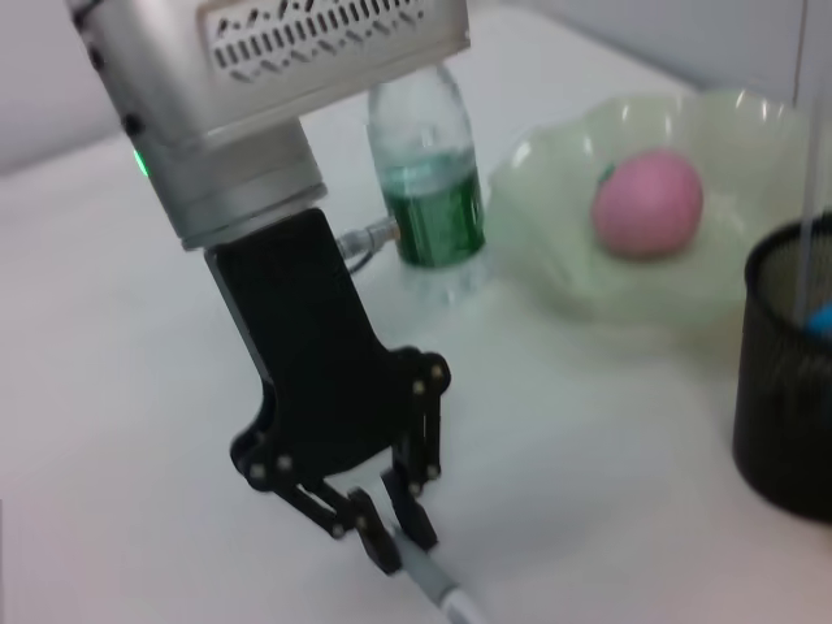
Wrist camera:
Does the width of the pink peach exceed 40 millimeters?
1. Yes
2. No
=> 1
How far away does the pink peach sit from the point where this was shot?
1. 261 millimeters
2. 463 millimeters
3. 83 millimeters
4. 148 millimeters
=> 2
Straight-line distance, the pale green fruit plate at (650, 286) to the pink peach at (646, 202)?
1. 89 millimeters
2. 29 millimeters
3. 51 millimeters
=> 3
